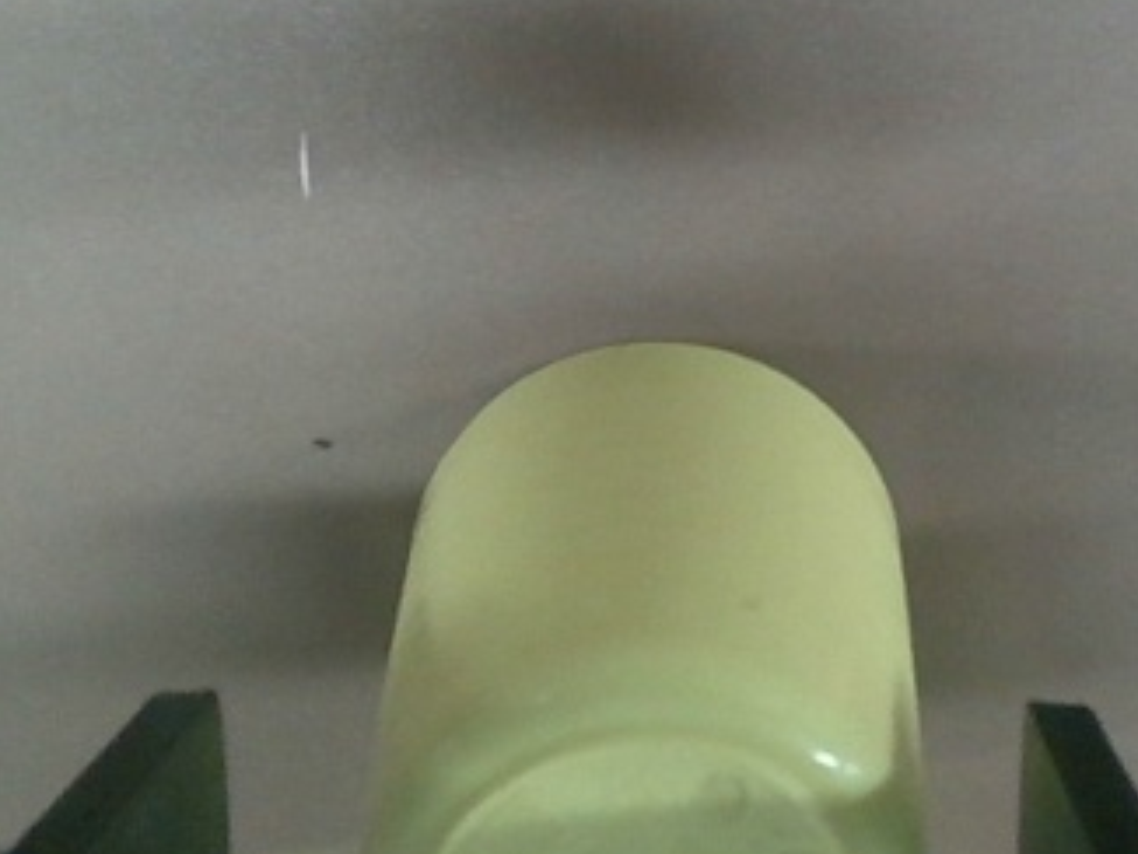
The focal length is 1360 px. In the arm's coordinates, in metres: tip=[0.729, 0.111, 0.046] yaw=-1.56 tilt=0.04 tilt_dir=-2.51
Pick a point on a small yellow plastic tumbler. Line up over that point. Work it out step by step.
Small yellow plastic tumbler: pixel (649, 743)
Going straight down, the gripper lands at: (637, 732)
Error right in the picture ≈ 0.002 m
Error up in the picture ≈ 0.019 m
Picture right, in the arm's axes = (cos(yaw), sin(yaw)) = (cos(-1.56), sin(-1.56)) = (0.011, -1.000)
Picture up, in the arm's axes = (-sin(yaw), cos(yaw)) = (1.000, 0.011)
Move = error right × picture right + error up × picture up = 0.002 × (0.011, -1.000) + 0.019 × (1.000, 0.011) = (0.019, -0.002) m
Target = tip + move = (0.729, 0.111) + (0.019, -0.002) = (0.748, 0.109) m
Distance to move = √(0.019² + (-0.002)²) = 0.019 m
Lined up to begin with (within 0.02 m)? 0.019 < 0.02, so yes
